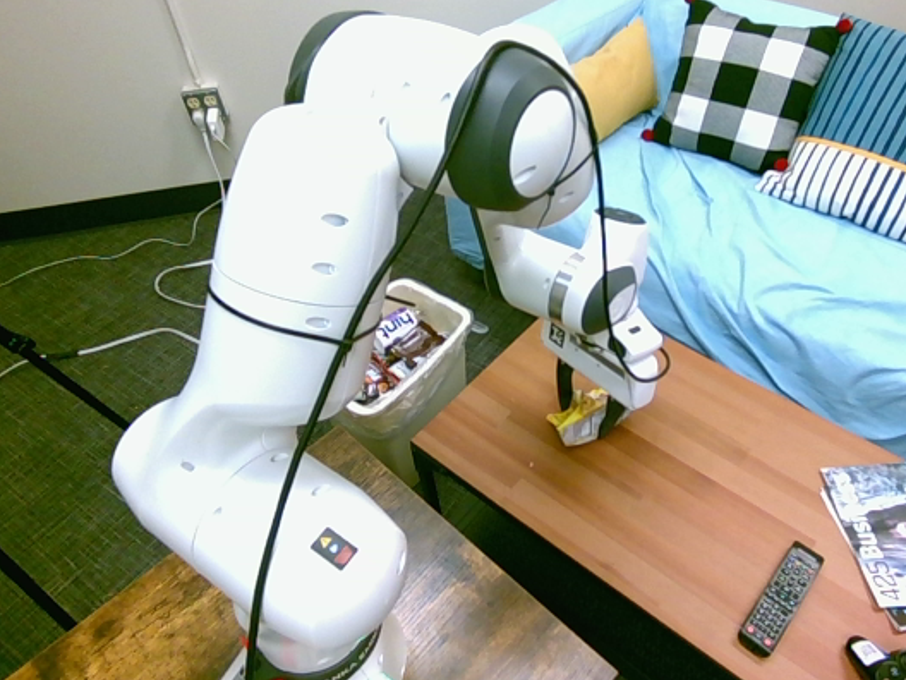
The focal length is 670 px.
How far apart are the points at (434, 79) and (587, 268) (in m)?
0.403
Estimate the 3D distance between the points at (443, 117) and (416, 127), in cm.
2.2
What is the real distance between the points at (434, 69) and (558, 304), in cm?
41.5
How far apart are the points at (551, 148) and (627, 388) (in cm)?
54.9
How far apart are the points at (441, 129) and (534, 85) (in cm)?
6.2
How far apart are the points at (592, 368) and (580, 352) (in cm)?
2.9
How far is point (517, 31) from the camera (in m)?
0.514
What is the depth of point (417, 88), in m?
0.413
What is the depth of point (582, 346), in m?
0.960
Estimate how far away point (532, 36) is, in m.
0.508
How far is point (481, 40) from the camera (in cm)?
42.6
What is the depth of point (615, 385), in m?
0.923
